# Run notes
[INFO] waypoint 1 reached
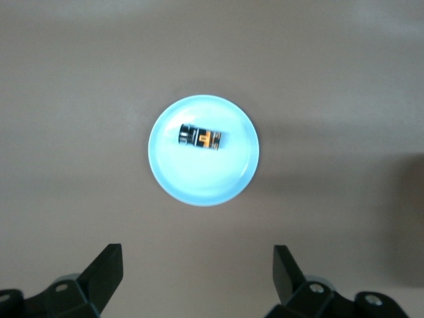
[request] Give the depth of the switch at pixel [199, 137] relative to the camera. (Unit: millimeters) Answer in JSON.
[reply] {"value_mm": 409}
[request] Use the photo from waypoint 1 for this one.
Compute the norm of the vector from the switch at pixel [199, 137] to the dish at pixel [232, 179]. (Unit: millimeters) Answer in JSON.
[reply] {"value_mm": 96}
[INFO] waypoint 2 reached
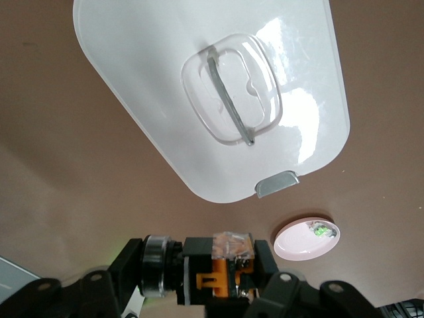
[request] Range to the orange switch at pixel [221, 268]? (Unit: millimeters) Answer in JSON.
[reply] {"value_mm": 136}
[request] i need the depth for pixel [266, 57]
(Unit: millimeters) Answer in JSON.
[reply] {"value_mm": 270}
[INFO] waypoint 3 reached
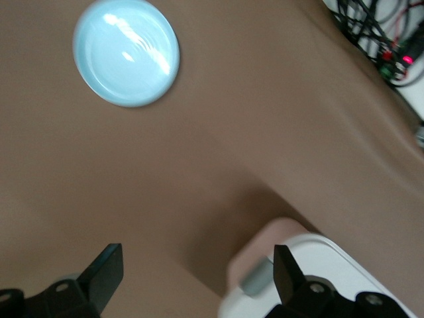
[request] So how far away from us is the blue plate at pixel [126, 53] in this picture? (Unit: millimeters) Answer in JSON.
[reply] {"value_mm": 471}
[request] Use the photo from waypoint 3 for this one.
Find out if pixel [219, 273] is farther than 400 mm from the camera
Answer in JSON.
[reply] {"value": true}
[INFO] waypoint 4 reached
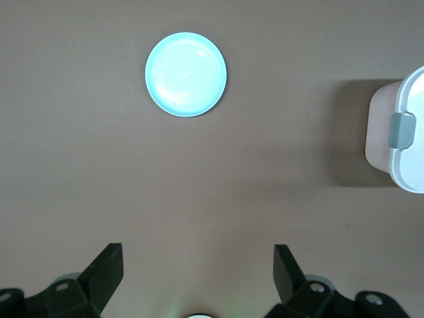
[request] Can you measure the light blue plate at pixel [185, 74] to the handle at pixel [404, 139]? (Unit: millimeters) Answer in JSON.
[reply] {"value_mm": 459}
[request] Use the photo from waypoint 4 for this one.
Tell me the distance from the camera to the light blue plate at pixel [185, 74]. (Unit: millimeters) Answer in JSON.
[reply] {"value_mm": 591}
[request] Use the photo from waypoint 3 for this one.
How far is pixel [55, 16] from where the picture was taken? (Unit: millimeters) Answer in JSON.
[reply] {"value_mm": 462}
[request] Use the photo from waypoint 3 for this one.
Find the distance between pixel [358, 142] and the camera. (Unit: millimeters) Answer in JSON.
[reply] {"value_mm": 524}
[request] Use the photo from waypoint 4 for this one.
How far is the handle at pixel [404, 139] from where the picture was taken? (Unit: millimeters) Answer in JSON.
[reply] {"value_mm": 462}
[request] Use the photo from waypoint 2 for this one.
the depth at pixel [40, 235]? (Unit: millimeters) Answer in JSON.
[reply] {"value_mm": 649}
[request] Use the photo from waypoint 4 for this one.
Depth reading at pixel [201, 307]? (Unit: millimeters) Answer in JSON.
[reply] {"value_mm": 702}
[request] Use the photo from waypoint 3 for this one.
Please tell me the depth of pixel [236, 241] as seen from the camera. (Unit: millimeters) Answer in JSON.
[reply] {"value_mm": 554}
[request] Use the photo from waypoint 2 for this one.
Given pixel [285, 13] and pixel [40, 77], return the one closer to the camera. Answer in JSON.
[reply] {"value": "pixel [285, 13]"}
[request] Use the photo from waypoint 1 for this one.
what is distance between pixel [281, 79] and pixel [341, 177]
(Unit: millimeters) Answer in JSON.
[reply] {"value_mm": 201}
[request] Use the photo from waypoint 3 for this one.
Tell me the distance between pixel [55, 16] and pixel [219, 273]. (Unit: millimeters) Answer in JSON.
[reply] {"value_mm": 600}
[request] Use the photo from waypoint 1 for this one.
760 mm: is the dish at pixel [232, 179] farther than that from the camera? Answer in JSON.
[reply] {"value": false}
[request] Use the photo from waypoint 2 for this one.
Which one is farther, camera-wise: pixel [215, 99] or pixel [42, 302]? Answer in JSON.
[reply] {"value": "pixel [215, 99]"}
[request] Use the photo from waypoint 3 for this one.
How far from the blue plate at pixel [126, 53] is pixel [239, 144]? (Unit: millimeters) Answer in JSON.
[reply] {"value_mm": 272}
